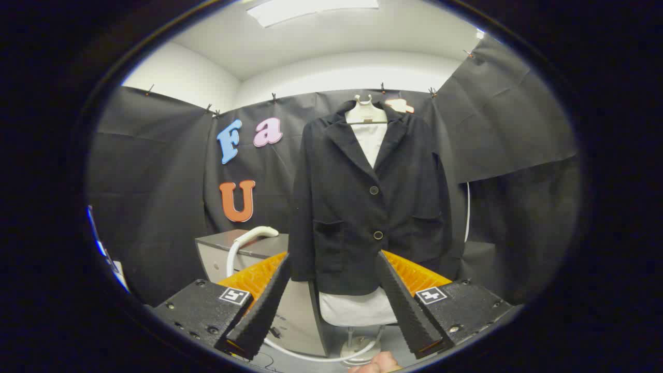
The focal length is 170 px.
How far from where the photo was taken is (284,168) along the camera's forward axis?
0.957 m

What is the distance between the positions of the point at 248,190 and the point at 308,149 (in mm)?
687

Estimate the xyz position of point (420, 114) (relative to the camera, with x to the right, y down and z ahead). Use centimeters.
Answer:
(57.5, -58.1, 92.3)

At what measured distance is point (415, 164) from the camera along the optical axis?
16.54 inches

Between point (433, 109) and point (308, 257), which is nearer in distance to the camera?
point (308, 257)

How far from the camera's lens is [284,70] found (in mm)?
1224

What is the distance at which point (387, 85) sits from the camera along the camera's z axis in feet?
3.214

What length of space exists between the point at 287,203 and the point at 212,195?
57.9cm

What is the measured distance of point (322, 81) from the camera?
1.097 metres

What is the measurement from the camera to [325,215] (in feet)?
1.367

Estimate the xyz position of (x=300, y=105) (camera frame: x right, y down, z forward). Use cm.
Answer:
(-24.5, -65.3, 98.5)

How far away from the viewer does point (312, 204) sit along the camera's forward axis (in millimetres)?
432

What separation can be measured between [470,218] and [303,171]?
99.1cm

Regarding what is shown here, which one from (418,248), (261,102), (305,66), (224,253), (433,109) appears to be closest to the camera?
(418,248)

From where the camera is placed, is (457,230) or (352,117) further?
(457,230)

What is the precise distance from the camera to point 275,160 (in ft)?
3.175

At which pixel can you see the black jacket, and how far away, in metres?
(368, 207), 0.411 metres

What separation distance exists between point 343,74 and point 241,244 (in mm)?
1494
